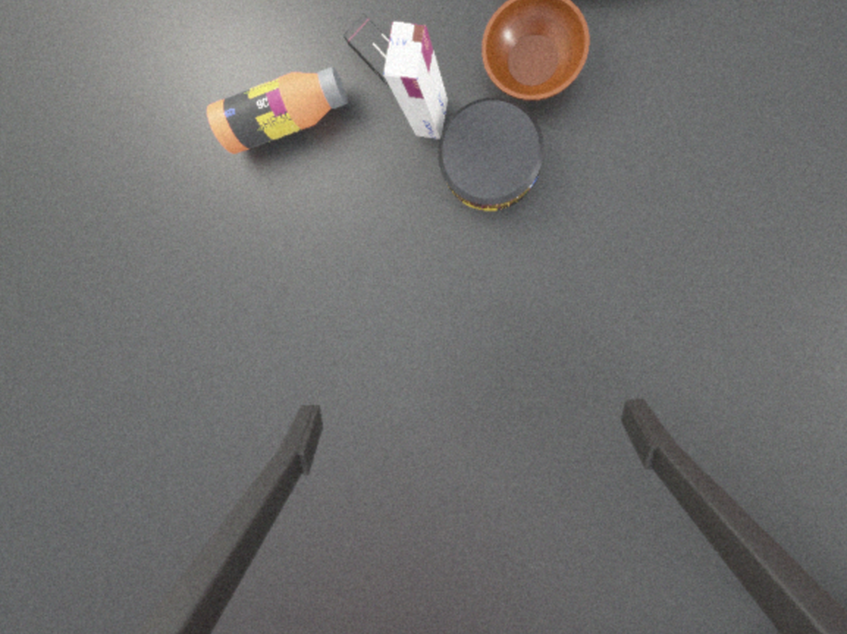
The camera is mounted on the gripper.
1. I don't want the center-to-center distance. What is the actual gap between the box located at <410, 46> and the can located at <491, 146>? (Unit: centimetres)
0.7
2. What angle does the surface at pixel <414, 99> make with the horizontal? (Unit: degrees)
90
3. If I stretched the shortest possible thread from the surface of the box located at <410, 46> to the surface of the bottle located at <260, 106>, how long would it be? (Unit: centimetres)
6.1
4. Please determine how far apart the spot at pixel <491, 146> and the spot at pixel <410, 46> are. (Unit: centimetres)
10.3
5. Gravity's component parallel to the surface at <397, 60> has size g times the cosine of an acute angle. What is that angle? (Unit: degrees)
90
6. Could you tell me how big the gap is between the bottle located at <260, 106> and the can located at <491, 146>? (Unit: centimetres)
9.1
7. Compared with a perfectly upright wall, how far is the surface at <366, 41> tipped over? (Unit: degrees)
90
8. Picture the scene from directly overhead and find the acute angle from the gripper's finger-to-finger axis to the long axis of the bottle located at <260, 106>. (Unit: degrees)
15
